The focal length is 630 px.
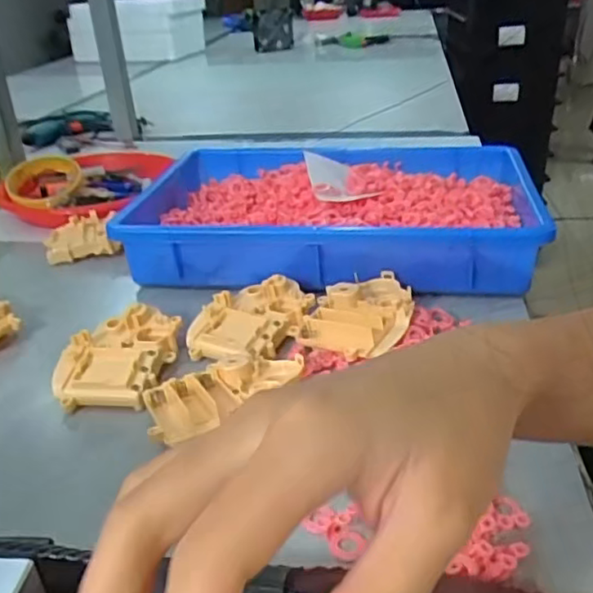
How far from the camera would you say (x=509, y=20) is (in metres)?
2.195

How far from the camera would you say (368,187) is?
0.597 meters

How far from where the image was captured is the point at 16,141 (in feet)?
2.629

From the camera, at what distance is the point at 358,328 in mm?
449

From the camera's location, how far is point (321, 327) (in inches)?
17.81

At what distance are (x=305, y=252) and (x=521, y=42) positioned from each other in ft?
6.714

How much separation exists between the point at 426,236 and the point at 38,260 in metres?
0.410

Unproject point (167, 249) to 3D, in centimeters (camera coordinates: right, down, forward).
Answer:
(-10.9, -3.9, 52.8)

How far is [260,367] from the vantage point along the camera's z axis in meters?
0.419

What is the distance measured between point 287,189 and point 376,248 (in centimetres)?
17.6

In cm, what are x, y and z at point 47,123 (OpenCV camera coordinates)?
(-44.2, -30.7, 111.6)

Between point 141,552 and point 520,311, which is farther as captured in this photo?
point 520,311

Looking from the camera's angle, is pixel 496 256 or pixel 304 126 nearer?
pixel 496 256

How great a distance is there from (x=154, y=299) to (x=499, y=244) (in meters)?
0.295

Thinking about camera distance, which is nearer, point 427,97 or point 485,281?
point 485,281

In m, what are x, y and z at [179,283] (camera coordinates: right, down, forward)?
(-0.104, -0.011, 0.557)

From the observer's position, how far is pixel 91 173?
812 millimetres

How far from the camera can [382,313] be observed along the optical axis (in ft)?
1.520

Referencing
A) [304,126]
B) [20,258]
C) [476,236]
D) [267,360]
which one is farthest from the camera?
[304,126]

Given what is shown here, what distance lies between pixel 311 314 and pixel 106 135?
785 millimetres

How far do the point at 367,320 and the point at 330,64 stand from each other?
166.0cm

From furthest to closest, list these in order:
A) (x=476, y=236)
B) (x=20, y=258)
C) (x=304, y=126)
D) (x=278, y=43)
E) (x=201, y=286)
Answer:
(x=278, y=43), (x=304, y=126), (x=20, y=258), (x=201, y=286), (x=476, y=236)

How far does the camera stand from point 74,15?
2.061 meters
